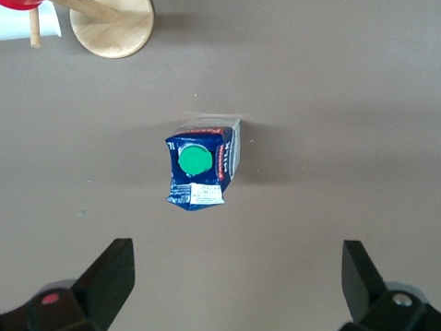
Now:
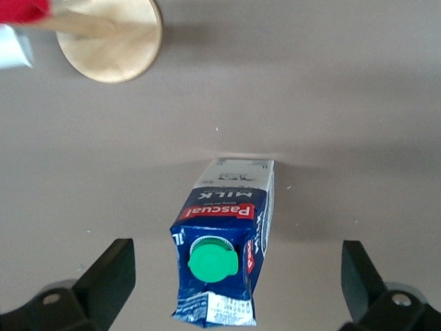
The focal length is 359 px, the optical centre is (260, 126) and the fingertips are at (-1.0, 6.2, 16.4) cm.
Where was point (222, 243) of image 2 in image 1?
[201, 148]
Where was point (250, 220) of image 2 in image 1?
[220, 135]
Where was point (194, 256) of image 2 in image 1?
[182, 156]
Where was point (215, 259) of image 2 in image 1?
[196, 158]
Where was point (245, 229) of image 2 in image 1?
[217, 139]
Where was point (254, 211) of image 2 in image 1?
[223, 132]
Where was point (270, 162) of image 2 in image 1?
[237, 120]
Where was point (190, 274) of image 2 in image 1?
[179, 168]
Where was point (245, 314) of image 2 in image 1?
[217, 195]
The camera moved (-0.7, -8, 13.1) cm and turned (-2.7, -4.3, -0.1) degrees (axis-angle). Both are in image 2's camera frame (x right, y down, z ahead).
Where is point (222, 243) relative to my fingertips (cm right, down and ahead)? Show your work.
Same point in image 1: (201, 148)
Lens distortion: small
Corrected for the turn = (201, 148) rotated by (2.7, 4.3, 0.1) degrees = (228, 131)
Shift in y = 131 - 243 = -112 px
Pixels from centre = 131 - 126 = 5 px
Depth = (focal length × move down - pixels from centre × move ahead) / shift = (359 × (-8) - 5 × 13.1) / (-112) = (-2872 - 65.5) / (-112) = -2937.5 / (-112) = 26.2 cm
Right of the camera = (x - centre x) × depth / focal length = (222 - 260) × 26.2 / 359 = -2.8 cm
Down from the camera = (y - centre y) × depth / focal length = (243 - 126) × 26.2 / 359 = 8.5 cm
Offset = (right, down, depth) - fingertips = (-2.8, 8.5, 26.2) - (-1.0, 6.2, 16.4) = (-1.8, 2.3, 9.8) cm
Would closing now pinch that exact spot? no
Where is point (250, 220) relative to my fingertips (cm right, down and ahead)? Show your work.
Same point in image 1: (220, 135)
Lens distortion: small
Corrected for the turn = (220, 135) rotated by (2.7, 4.3, 0.1) degrees = (247, 118)
Shift in y = 118 - 220 = -102 px
Pixels from centre = 118 - 126 = -8 px
Depth = (focal length × move down - pixels from centre × move ahead) / shift = (359 × (-8) - (-8) × 13.1) / (-102) = (-2872 - (-104.8)) / (-102) = -2767.2 / (-102) = 27.1 cm
Right of the camera = (x - centre x) × depth / focal length = (250 - 260) × 27.1 / 359 = -0.8 cm
Down from the camera = (y - centre y) × depth / focal length = (220 - 126) × 27.1 / 359 = 7.1 cm
Offset = (right, down, depth) - fingertips = (-0.8, 7.1, 27.1) - (-1.0, 6.2, 16.4) = (0.2, 0.9, 10.7) cm
Would closing now pinch that exact spot? no
